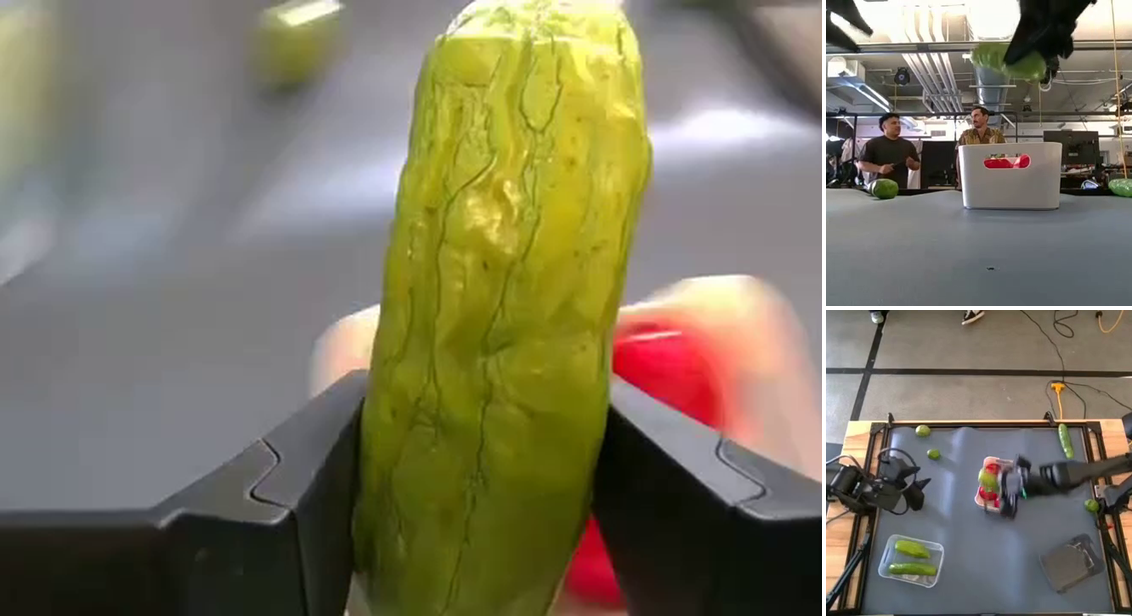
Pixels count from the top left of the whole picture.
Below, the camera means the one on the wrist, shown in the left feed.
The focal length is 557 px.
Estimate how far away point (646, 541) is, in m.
0.076
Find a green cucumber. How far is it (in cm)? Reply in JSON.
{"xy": [505, 293], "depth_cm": 7.2}
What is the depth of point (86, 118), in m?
0.366
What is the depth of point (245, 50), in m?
0.401
